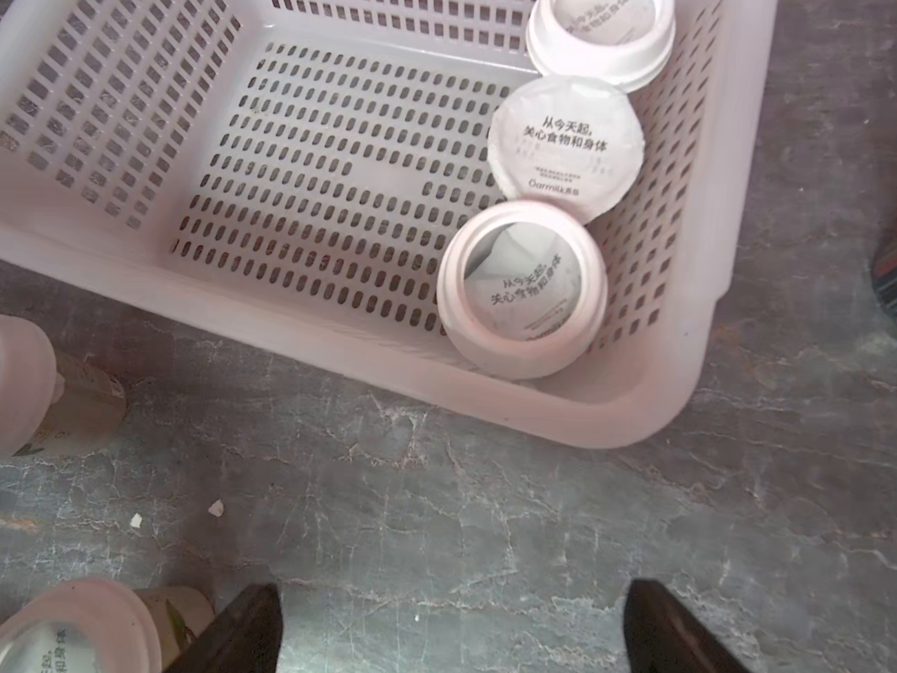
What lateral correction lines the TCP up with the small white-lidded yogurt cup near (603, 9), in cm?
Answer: 7.9 centimetres right, more or less.
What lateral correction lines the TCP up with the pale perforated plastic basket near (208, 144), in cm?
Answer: 17.0 centimetres left, more or less.
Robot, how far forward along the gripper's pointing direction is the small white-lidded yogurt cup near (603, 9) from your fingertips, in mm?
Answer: Around 224 millimetres forward.
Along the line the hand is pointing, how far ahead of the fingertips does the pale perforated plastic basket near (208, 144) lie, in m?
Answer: Close to 0.288 metres.
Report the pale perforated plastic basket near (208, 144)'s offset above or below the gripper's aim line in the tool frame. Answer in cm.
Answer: Move the gripper 6.1 centimetres up.
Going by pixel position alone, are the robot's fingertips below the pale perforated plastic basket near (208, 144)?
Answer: Yes.
